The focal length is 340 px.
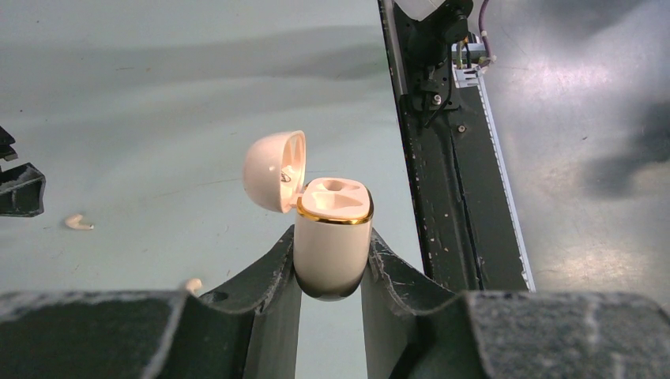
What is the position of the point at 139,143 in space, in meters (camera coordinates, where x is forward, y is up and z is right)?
(0.458, 0.063, -0.268)

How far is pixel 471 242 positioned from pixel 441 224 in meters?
0.044

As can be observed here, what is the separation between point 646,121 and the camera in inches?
19.97

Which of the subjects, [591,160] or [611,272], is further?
[591,160]

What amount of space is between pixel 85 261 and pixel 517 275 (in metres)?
0.536

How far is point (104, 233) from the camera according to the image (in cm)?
42.1

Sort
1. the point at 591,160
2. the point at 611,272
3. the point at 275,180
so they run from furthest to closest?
the point at 591,160 > the point at 611,272 > the point at 275,180

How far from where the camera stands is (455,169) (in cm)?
46.7

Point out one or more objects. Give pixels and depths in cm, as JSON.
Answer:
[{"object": "beige charging case", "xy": [332, 237], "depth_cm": 9.0}]

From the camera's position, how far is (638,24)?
0.561 metres

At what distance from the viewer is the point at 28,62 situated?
0.484 metres

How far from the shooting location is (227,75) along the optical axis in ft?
1.625

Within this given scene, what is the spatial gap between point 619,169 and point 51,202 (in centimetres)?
77.0

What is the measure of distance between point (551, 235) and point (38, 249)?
65.1cm

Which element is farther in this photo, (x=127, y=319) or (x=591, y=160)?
(x=591, y=160)

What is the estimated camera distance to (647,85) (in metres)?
0.526

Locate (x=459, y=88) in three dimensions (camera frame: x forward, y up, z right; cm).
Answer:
(50.4, 15.1, 18.1)

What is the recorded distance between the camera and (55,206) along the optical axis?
0.428 metres
